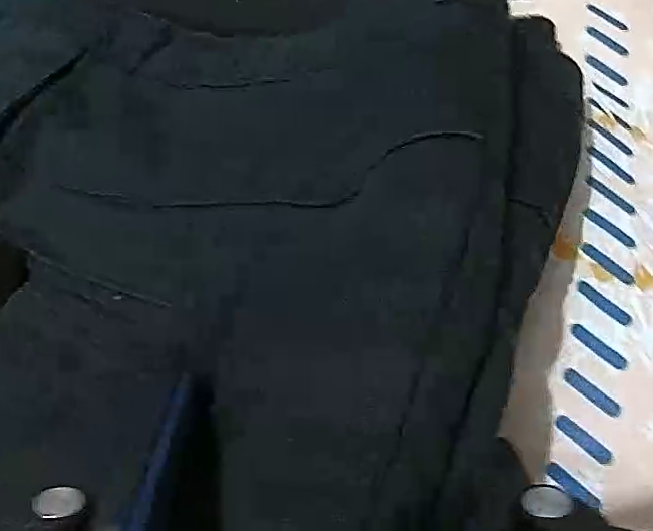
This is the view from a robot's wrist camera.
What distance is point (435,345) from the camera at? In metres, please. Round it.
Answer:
approximately 0.11 metres
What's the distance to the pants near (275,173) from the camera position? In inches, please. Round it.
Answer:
approximately 6 inches
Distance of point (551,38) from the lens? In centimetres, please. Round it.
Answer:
approximately 16 centimetres
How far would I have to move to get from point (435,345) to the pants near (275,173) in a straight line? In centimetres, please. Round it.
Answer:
approximately 6 centimetres
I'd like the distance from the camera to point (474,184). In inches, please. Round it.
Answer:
approximately 5 inches
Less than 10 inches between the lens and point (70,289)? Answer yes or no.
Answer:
yes
